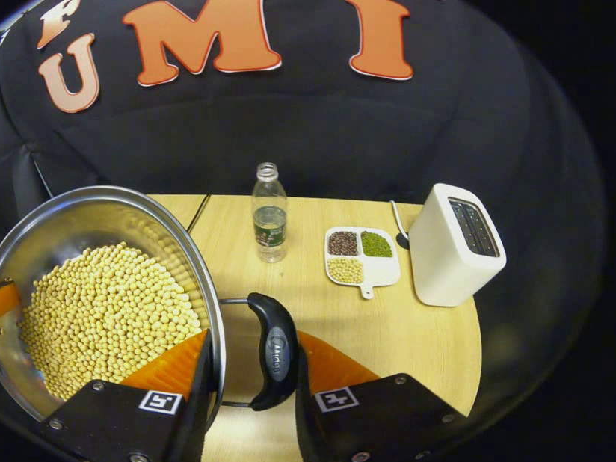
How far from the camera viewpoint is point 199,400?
6.5cm

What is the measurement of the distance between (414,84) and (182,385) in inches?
27.10

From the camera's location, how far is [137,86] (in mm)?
374

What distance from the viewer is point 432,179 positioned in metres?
0.67

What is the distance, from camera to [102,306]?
0.491ft

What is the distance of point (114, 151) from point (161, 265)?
25.27 inches

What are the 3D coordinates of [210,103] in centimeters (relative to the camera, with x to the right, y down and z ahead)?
(-21.1, -34.8, 46.0)

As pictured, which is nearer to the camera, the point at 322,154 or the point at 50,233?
the point at 50,233

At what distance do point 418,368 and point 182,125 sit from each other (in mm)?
793

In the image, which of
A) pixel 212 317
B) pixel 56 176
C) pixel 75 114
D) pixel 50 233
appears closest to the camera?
pixel 212 317

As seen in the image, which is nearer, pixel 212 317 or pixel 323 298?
pixel 212 317

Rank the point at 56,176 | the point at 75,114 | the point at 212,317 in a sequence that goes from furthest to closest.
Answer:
the point at 56,176 > the point at 75,114 > the point at 212,317

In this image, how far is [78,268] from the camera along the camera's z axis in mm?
160

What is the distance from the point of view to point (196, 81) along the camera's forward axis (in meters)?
0.40

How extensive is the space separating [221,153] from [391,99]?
0.48 meters

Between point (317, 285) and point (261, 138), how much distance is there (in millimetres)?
420

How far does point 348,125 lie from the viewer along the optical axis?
54.3 cm

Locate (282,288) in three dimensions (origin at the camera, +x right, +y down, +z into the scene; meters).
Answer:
(-0.044, 0.122, 0.438)

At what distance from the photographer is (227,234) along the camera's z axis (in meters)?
0.53

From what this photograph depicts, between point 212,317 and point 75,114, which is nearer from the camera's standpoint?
point 212,317

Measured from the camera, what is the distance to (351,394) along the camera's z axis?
70 mm

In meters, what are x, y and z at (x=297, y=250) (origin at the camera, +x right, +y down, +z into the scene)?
(-0.022, 0.046, 0.508)

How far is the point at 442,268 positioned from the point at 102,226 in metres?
0.47
